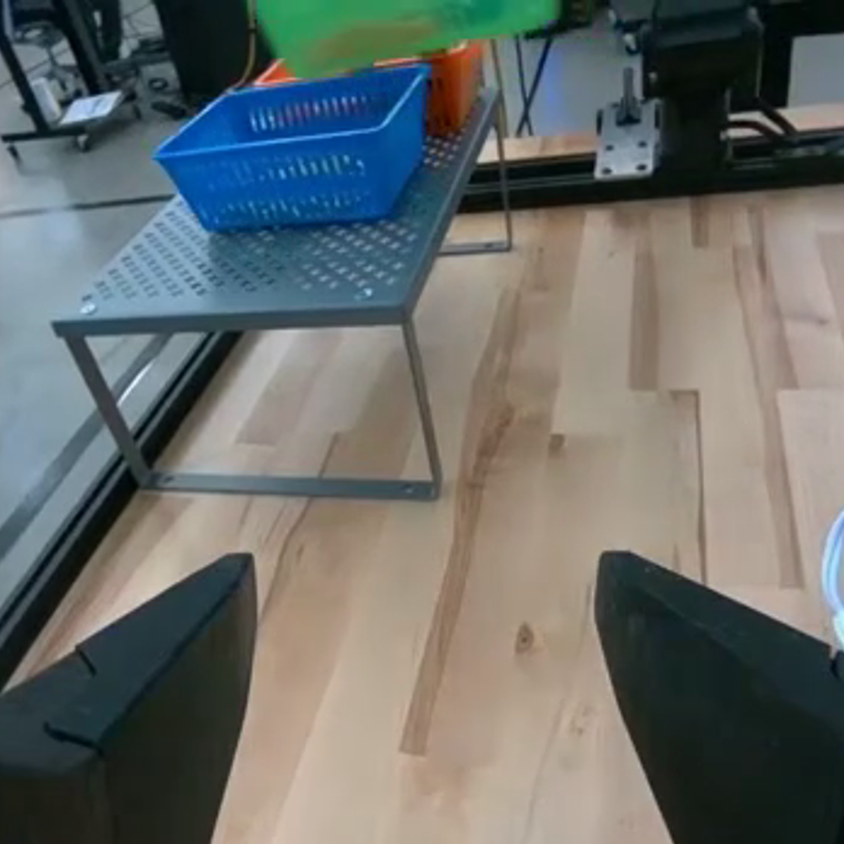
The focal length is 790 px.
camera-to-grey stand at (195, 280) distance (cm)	45.4
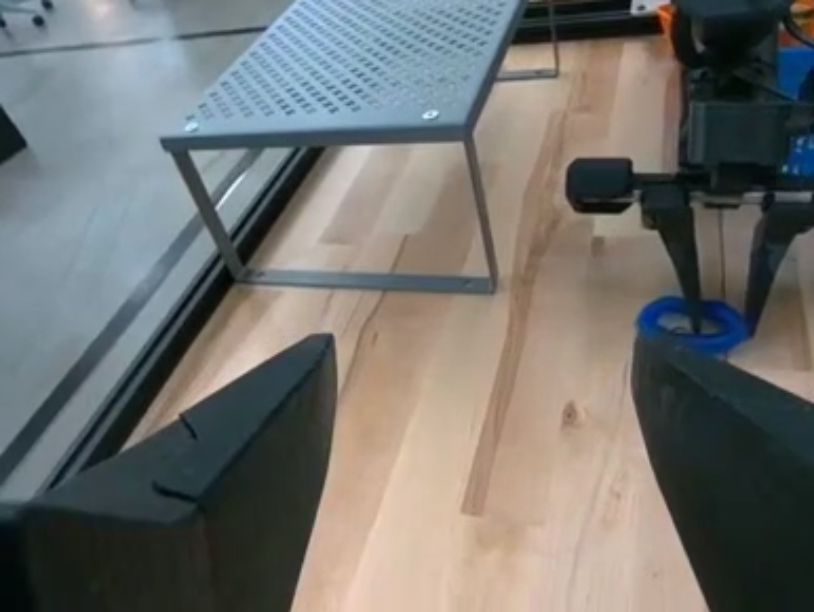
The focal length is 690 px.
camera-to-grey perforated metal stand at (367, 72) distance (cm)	46.5
